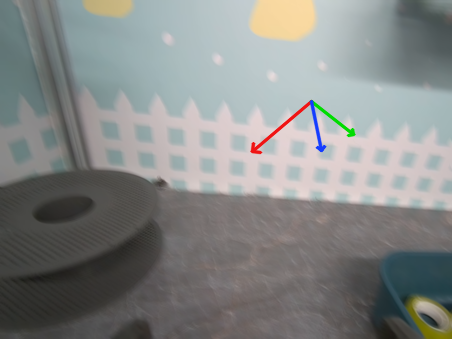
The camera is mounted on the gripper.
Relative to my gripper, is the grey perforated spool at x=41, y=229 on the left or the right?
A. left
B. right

A

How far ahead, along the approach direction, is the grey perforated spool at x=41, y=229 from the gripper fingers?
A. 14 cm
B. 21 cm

A

